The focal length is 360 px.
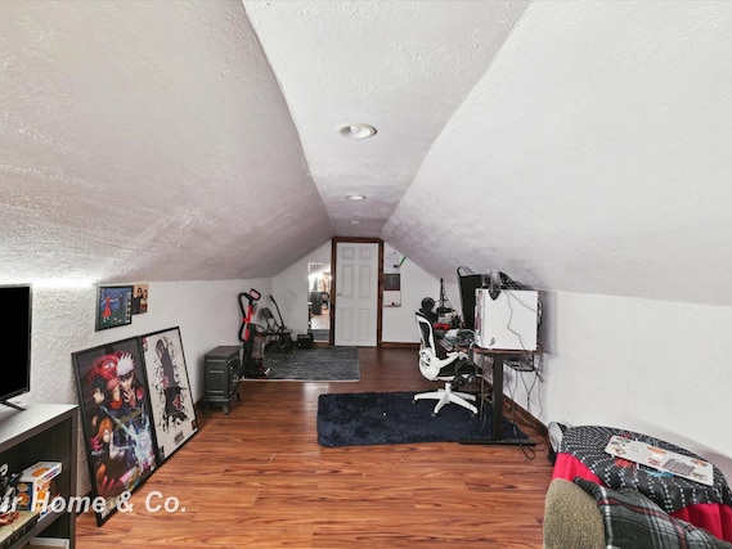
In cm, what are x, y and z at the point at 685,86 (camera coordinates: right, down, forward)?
(81, -48, 96)

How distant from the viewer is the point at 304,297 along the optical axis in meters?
7.05

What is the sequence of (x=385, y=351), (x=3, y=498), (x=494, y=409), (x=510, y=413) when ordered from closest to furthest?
(x=3, y=498), (x=494, y=409), (x=510, y=413), (x=385, y=351)

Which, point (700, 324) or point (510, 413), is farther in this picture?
point (510, 413)

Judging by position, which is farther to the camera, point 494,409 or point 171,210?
point 494,409

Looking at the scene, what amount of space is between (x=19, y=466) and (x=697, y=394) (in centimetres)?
333

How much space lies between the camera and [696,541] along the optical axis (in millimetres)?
1139

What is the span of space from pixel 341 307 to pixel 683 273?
5687 millimetres

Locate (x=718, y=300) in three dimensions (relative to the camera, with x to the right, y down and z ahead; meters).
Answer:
(1.67, 0.12, 1.79)

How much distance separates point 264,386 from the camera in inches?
176

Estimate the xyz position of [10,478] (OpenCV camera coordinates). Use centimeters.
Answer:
(-151, 87, 144)

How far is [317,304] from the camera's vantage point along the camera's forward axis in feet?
32.4

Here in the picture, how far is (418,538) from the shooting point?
1992 mm

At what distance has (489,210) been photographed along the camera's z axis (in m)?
2.38

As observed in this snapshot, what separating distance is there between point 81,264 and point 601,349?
3351 mm

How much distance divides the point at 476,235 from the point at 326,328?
6.82m

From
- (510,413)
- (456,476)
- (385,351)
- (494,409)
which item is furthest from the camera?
(385,351)

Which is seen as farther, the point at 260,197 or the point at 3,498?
the point at 260,197

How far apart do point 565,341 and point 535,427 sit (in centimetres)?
97

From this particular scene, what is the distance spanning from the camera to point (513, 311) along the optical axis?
10.2 feet

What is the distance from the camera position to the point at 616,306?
8.12ft

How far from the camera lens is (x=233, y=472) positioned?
2532 mm

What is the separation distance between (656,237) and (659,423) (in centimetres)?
124
